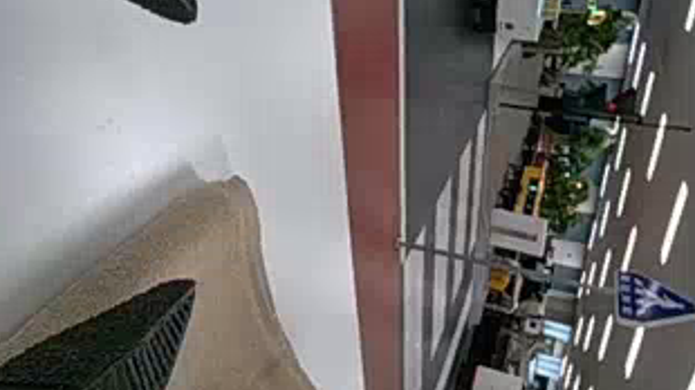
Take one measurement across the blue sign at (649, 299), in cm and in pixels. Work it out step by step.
Actual size: about 43.7 cm
Opposite edges: (617, 299), (689, 299)
Size in the image = 689 - 617 = 72 px
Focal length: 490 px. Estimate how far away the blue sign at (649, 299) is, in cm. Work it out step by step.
Distance = focal length * actual size / size in the image = 490 * 43.7 / 72 = 297.4 cm
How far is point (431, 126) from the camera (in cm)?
421.1
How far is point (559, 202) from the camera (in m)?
9.97
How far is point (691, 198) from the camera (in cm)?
582.5
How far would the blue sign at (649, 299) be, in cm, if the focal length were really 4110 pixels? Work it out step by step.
Distance = focal length * actual size / size in the image = 4110 * 43.7 / 72 = 2494.5 cm
